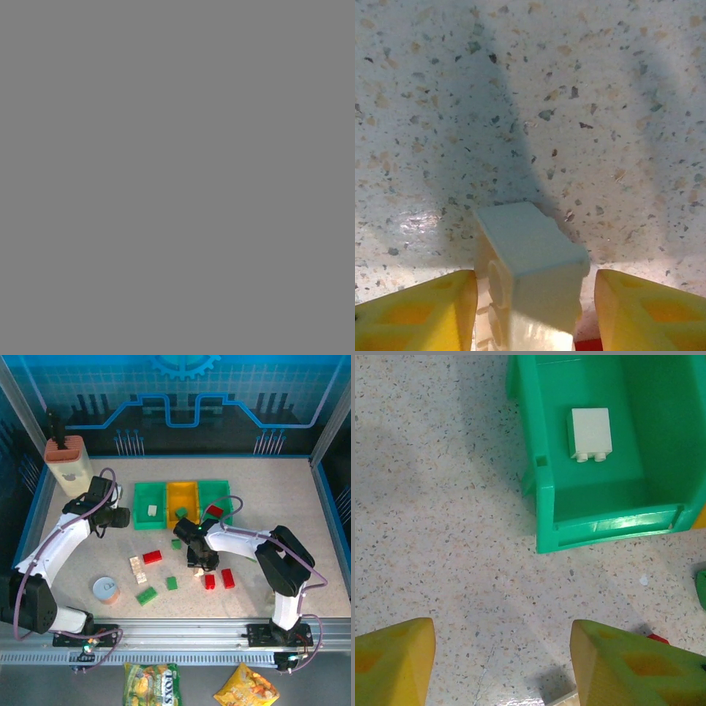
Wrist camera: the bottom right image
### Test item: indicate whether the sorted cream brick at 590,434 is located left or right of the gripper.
Right, judging by the image.

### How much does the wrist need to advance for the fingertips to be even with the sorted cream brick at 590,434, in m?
Around 0.179 m forward.

